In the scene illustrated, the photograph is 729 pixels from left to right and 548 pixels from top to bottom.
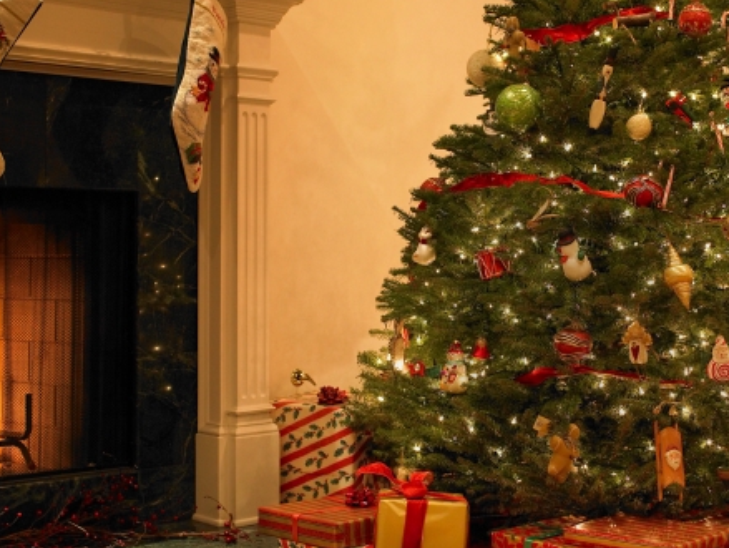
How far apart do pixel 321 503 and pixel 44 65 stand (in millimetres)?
1500

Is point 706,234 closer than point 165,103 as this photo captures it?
Yes

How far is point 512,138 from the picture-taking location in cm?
349

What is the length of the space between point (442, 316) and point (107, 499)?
1.14 metres

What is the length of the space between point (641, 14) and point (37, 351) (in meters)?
2.05

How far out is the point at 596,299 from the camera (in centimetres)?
324

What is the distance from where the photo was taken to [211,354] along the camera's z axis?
3.98 m

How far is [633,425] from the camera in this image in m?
3.28

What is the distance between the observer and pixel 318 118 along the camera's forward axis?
4.54 meters

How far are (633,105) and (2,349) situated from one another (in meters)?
2.00

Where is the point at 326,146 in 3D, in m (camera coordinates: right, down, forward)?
(-0.14, -0.47, 4.58)

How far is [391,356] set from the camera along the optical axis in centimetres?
383

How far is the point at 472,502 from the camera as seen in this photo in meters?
3.68

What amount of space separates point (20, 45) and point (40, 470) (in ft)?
4.15

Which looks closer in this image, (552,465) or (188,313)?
(552,465)

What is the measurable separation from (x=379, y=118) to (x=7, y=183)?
1.62 m

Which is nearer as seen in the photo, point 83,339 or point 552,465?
point 552,465

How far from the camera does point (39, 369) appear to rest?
12.6ft

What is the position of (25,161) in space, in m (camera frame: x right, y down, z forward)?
(-0.97, -0.32, 3.60)

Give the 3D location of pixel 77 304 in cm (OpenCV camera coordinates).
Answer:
(-88, 9, 388)

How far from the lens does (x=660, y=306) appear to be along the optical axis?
3.29m
